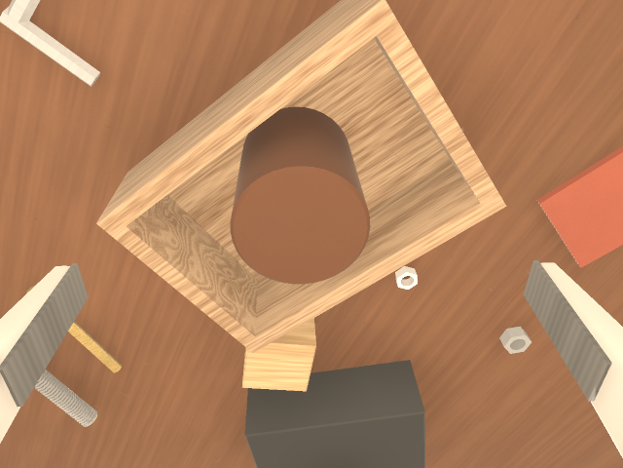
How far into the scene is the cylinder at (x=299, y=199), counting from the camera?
14.2cm

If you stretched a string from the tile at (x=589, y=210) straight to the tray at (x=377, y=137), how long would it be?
10.5cm

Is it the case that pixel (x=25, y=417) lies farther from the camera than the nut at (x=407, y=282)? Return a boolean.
true

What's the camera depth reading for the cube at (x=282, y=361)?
21.7cm

